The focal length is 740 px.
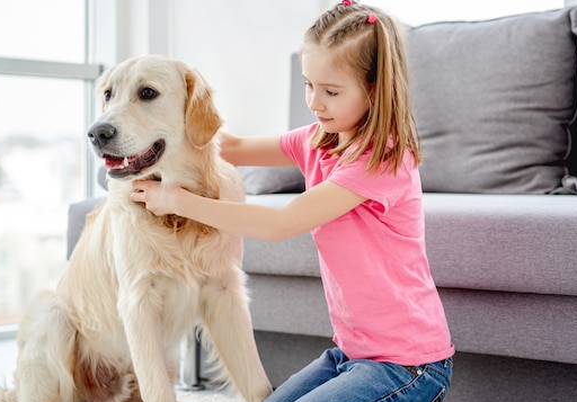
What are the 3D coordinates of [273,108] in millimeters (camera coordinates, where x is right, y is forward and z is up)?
(-76, 3678, 460)

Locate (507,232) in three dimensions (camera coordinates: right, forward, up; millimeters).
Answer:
(521, 1770, -75)

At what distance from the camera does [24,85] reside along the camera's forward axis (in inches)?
142

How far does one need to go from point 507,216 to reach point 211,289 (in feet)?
2.39

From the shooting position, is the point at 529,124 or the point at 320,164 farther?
the point at 529,124

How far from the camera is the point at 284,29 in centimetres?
364

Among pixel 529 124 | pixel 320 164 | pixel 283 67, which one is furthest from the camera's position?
pixel 283 67

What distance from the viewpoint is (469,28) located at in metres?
2.66

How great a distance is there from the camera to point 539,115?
249cm

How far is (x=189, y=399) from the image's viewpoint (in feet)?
7.18

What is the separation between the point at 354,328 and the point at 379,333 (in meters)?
0.07

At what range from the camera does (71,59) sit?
3.87 meters

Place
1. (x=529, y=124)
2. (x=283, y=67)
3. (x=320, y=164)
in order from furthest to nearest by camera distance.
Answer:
(x=283, y=67) → (x=529, y=124) → (x=320, y=164)

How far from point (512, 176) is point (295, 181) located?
741 mm

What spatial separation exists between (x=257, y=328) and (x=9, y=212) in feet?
6.40

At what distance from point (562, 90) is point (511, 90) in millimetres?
166

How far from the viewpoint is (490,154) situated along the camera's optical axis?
8.28 ft

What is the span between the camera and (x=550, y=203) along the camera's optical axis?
1.95m

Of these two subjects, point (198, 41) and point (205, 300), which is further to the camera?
point (198, 41)

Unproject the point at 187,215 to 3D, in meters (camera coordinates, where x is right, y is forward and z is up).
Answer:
(-0.22, 1.59, -0.03)

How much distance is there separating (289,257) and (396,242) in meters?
0.54

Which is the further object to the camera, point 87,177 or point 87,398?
point 87,177

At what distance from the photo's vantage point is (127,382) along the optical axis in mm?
1898
